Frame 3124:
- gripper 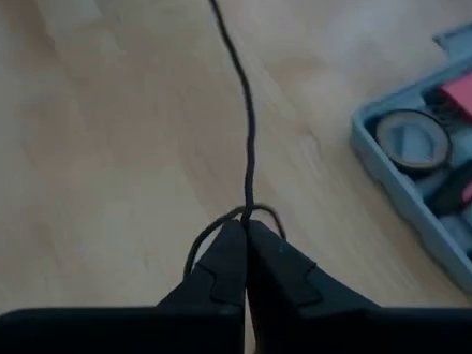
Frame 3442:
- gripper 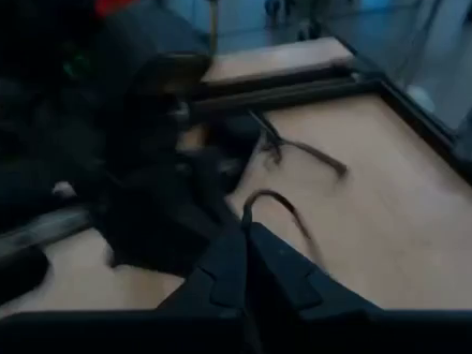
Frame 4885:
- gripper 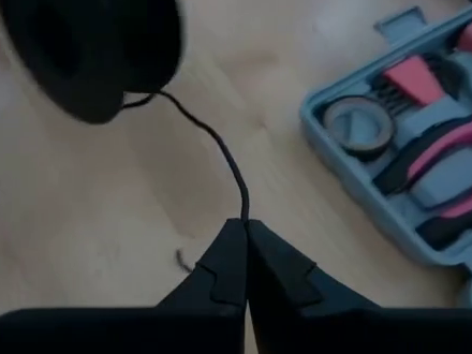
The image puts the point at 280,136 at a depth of 23.4 cm.
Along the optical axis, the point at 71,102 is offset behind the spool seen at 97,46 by 2.0 cm.
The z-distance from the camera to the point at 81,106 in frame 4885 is 13.4 cm.
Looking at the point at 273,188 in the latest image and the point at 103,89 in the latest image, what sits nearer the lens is the point at 103,89 in the latest image.
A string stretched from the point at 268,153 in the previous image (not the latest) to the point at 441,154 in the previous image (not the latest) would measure 20.5 cm.
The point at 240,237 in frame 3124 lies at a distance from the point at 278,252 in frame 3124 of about 1.3 cm.
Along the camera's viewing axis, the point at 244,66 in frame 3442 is 57.9 cm out.
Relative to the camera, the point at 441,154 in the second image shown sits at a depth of 42.9 cm.
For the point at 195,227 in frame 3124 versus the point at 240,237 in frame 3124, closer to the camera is the point at 240,237 in frame 3124.
